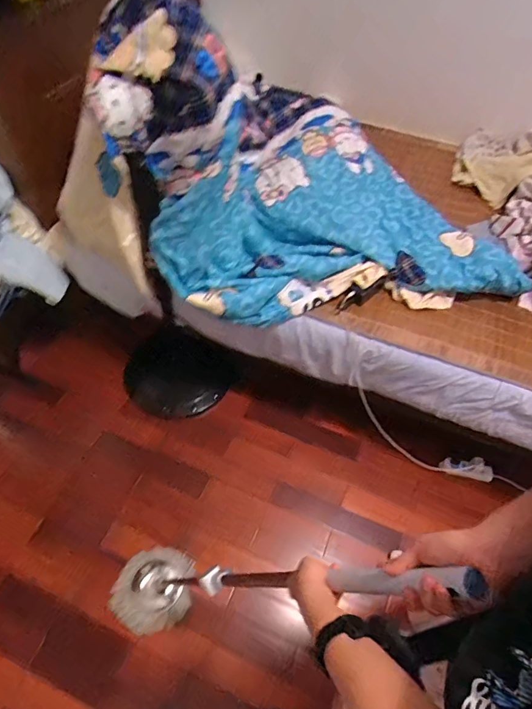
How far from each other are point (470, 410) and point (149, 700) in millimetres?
1254

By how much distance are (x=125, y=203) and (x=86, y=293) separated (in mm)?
595

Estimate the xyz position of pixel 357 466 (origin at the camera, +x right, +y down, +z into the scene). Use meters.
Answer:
(0.360, 0.449, 1.614)

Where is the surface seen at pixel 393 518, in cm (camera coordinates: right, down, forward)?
(47.6, 61.9, 151.5)

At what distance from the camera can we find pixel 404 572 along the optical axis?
0.43 metres

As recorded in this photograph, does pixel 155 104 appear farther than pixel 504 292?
No

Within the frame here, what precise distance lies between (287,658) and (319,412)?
2.821 feet

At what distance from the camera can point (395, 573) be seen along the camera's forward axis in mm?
435

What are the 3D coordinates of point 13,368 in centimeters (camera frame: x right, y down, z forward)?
(-109.1, 6.2, 170.5)

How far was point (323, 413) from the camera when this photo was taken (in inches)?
65.33

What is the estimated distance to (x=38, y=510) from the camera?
1.32 m

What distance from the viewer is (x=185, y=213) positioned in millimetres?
1117

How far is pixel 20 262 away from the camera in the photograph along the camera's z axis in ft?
4.65

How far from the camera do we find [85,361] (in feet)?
5.81

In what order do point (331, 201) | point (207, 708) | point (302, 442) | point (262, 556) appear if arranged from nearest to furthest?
point (207, 708), point (262, 556), point (331, 201), point (302, 442)

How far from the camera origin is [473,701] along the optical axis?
258 millimetres

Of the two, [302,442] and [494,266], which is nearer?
[494,266]

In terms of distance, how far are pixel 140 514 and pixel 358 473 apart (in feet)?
2.77

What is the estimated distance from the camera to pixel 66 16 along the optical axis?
138.9 cm

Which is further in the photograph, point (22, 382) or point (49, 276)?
point (22, 382)

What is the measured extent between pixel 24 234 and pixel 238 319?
843mm

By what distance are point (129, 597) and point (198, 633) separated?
0.25 m

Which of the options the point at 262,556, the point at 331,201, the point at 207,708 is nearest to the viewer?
the point at 207,708
